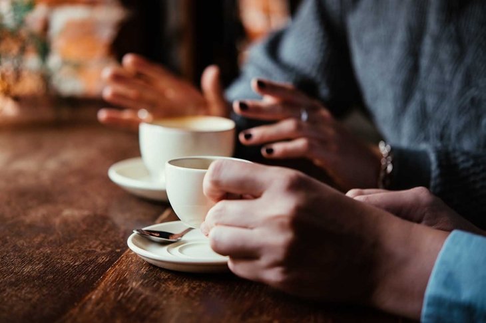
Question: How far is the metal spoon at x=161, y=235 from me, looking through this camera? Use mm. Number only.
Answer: 771

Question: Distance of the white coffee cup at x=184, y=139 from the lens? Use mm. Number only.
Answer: 942

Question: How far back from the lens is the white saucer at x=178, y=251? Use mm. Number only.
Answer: 751

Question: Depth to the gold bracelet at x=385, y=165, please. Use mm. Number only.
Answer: 1042

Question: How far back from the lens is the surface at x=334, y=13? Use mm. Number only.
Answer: 1332

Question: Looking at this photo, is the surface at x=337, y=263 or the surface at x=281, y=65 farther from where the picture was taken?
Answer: surface at x=281, y=65

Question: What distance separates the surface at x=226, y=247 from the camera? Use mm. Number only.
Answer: 676

